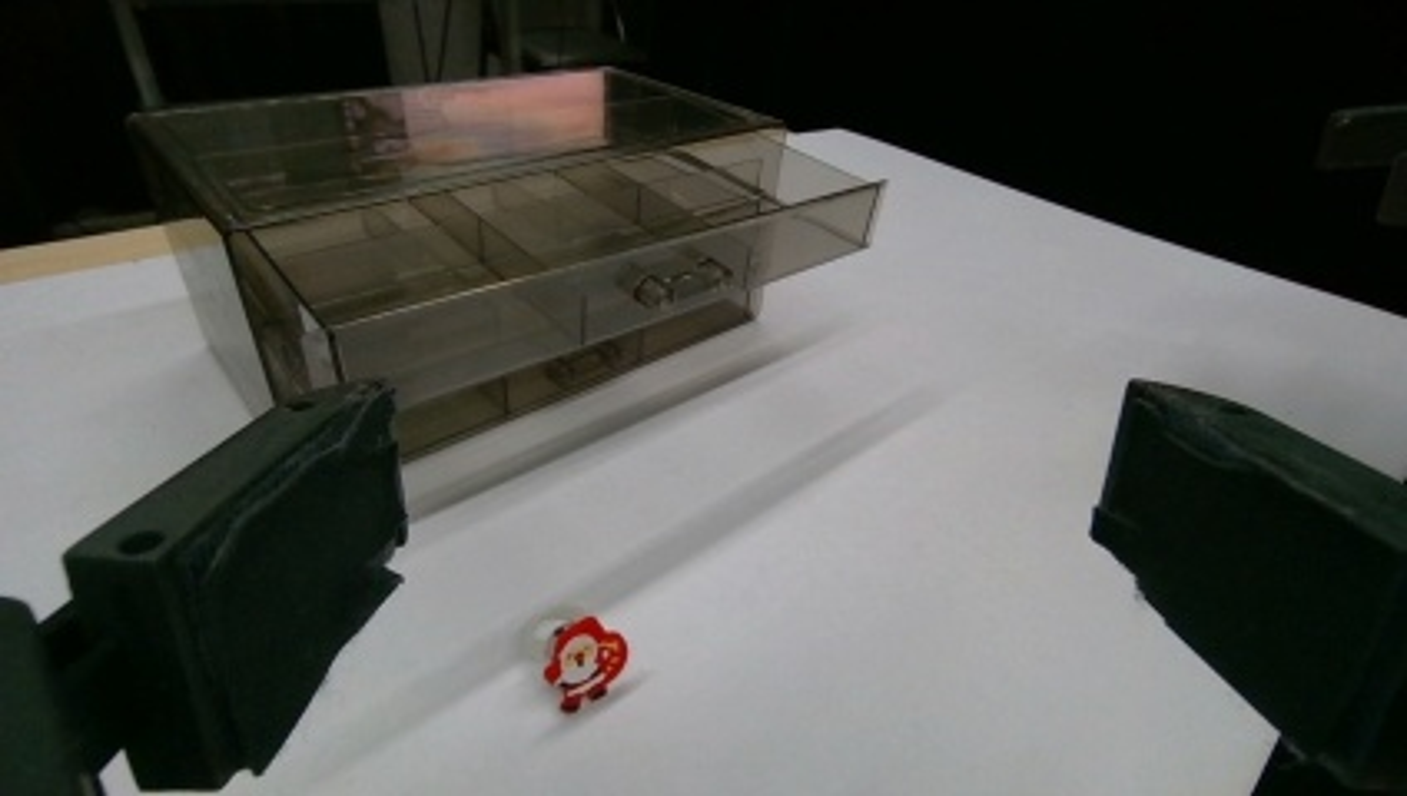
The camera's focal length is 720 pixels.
What's the grasp width for the small Santa charm?
Options: 8.6 cm | 5.5 cm | 2.2 cm | 3.5 cm
2.2 cm

Depth estimate for the small Santa charm, please.
Options: 9.2 cm | 43.2 cm | 19.9 cm
19.9 cm

